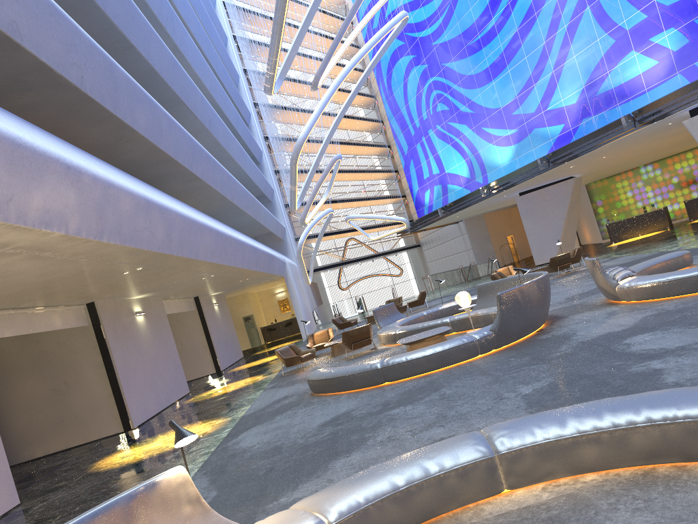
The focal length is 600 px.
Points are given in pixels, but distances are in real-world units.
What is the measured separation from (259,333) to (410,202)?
25.9 meters

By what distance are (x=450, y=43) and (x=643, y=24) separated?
1265 cm

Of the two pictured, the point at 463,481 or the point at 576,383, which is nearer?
the point at 463,481

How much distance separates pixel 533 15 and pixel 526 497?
1013 inches

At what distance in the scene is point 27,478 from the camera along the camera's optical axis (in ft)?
41.6

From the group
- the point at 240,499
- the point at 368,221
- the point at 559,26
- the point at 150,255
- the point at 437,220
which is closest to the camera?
the point at 240,499

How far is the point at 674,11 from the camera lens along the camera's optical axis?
64.4 ft

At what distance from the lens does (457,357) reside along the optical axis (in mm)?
10496

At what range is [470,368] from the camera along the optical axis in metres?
9.89

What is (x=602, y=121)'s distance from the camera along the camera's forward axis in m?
23.8

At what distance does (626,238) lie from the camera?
1271 inches

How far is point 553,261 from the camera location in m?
22.0

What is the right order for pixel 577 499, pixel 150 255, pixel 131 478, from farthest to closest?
1. pixel 150 255
2. pixel 131 478
3. pixel 577 499

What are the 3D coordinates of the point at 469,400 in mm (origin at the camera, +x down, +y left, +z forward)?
(1524, -1553, 7796)

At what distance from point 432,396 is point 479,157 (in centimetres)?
2581

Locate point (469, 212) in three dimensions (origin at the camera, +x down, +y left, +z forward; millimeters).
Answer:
(-4396, -7591, 37904)

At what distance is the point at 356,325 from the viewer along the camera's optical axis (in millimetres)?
29252

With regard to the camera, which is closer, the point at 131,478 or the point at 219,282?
the point at 131,478

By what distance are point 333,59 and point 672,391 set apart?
20.3 metres

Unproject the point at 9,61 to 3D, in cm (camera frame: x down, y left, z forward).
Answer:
(-342, 524, 934)

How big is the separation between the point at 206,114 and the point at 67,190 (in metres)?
14.3

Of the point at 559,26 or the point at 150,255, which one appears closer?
the point at 150,255

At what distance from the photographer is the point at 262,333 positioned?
1526 inches
